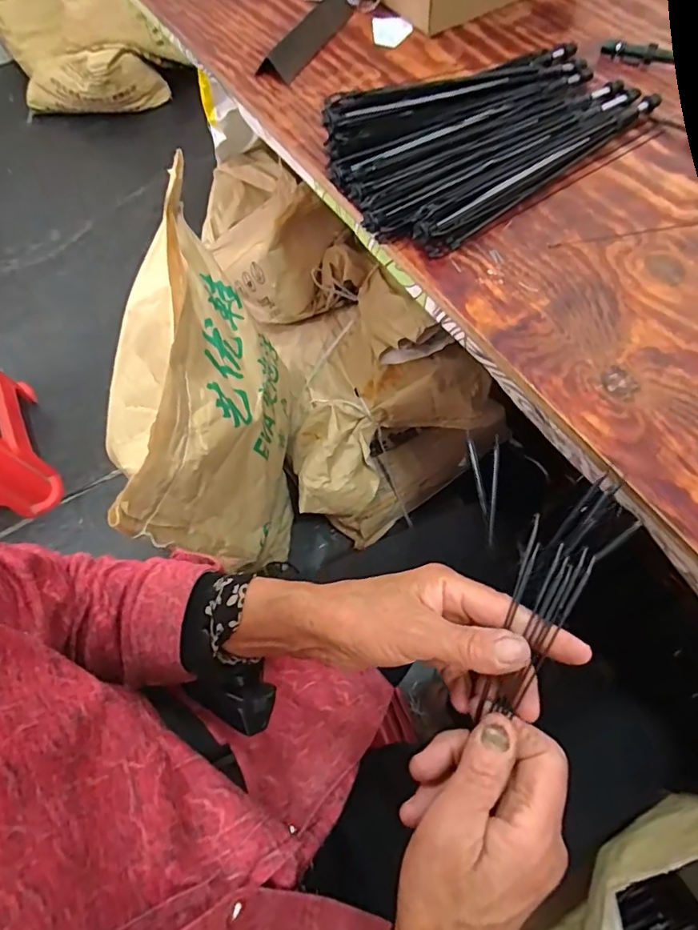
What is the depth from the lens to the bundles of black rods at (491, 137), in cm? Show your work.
Opposite edges: (328, 177), (660, 103)
Physical size across the view ≈ 34.7 cm
Size in the image = √((660 - 328)² + (177 - 103)²) = 340 px
Focal length ≈ 510 px
Depth = focal length × physical size / size in the image = 510 × 34.7 / 340 = 52.0 cm
